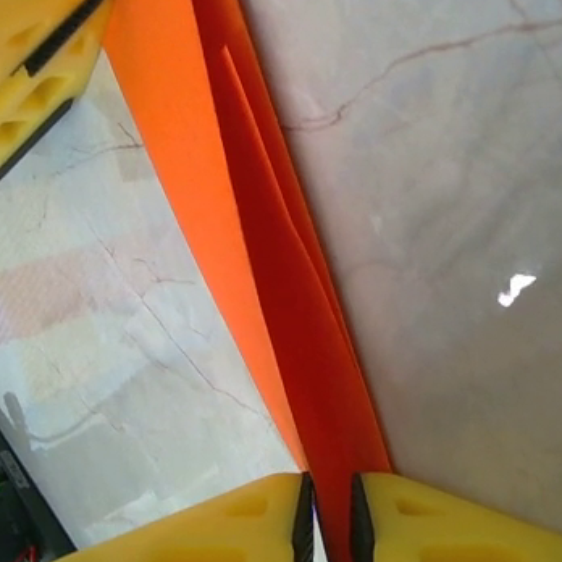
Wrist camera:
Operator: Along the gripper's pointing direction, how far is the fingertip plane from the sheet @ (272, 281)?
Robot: 0.010 m
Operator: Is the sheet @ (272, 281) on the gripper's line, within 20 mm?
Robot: nope
